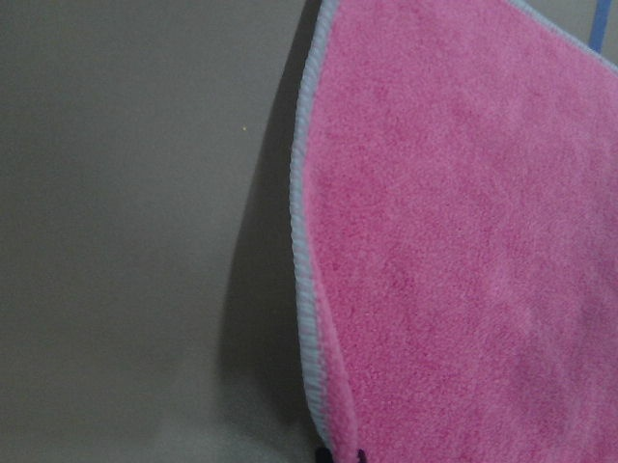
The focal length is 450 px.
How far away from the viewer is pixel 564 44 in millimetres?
231

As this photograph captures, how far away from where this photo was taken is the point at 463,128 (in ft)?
0.67

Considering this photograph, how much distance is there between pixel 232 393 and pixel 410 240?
9.4 cm

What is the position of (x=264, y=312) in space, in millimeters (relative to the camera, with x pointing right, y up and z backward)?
(-17, -29, -166)

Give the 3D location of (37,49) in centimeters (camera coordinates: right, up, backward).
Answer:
(-8.6, 5.8, -14.1)

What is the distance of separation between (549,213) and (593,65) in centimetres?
8.8

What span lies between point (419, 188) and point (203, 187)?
9.2 cm

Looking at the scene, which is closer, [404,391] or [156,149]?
[156,149]

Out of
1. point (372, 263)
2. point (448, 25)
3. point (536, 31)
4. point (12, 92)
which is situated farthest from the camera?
point (536, 31)

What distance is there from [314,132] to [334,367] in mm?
89

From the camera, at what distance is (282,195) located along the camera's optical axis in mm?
170

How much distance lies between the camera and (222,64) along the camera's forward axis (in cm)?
16.3

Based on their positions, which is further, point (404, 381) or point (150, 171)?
point (404, 381)

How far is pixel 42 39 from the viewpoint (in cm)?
14.2

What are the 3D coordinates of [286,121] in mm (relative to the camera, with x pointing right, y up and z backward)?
(-9, 43, -172)

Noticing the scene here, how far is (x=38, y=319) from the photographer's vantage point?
0.454 ft

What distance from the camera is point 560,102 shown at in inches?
8.97

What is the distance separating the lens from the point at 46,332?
0.14m

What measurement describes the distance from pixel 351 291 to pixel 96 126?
0.11 metres

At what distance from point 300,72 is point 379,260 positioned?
0.266ft

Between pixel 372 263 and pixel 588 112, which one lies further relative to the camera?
pixel 588 112

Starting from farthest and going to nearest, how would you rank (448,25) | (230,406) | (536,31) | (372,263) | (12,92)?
(536,31), (448,25), (372,263), (230,406), (12,92)

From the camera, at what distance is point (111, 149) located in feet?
0.49
